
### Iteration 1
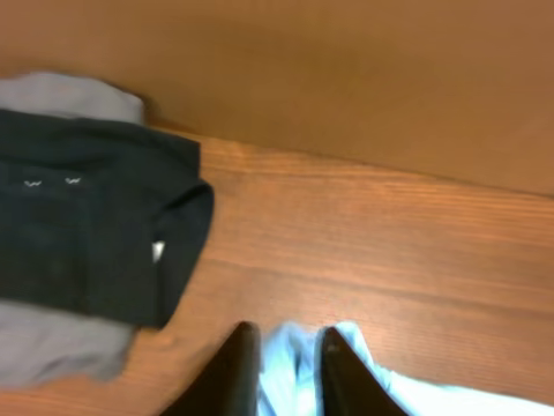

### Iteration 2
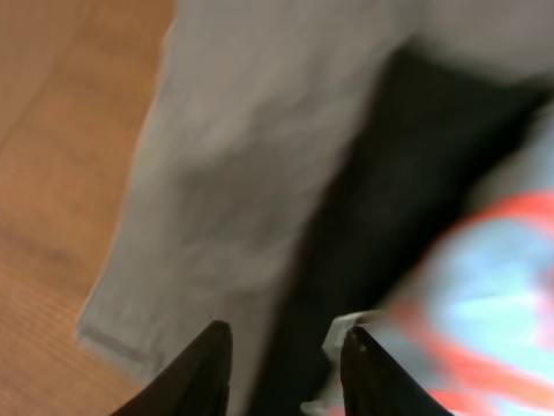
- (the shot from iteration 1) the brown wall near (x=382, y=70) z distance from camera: 343 mm.
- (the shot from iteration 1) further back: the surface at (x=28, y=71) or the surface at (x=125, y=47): The surface at (x=28, y=71).
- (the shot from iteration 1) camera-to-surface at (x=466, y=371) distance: 396 mm.
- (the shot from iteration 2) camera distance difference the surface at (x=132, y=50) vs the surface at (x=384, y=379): 187 mm.
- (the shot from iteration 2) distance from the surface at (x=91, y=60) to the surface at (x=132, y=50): 29 mm.
